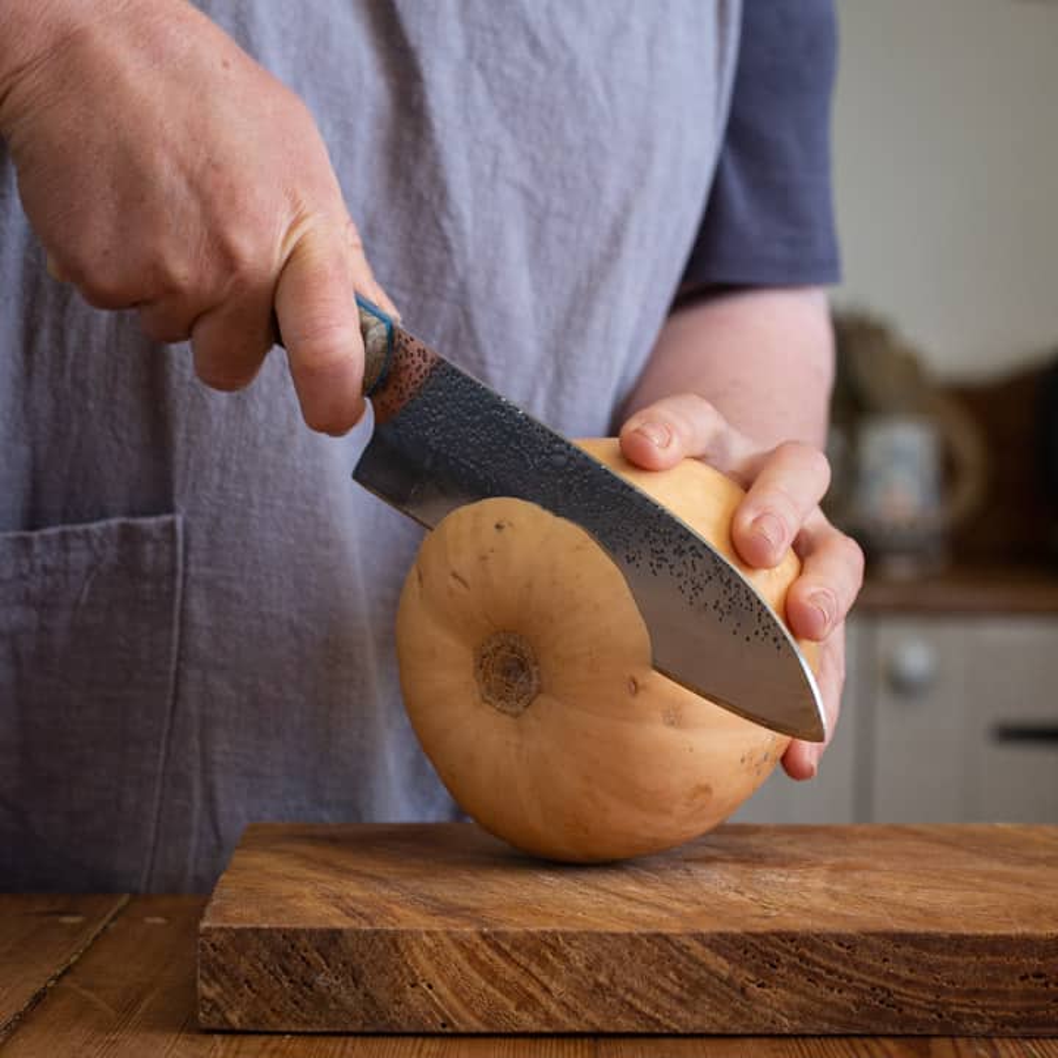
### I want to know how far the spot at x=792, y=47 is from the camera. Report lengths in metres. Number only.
1.019

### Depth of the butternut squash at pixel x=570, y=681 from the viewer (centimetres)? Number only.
78.3

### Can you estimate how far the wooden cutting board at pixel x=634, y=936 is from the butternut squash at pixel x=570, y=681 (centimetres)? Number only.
9.7

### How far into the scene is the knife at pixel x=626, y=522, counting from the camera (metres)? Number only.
0.762

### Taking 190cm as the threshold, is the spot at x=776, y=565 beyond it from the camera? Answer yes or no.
no

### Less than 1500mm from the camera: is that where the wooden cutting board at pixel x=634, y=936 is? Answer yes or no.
yes

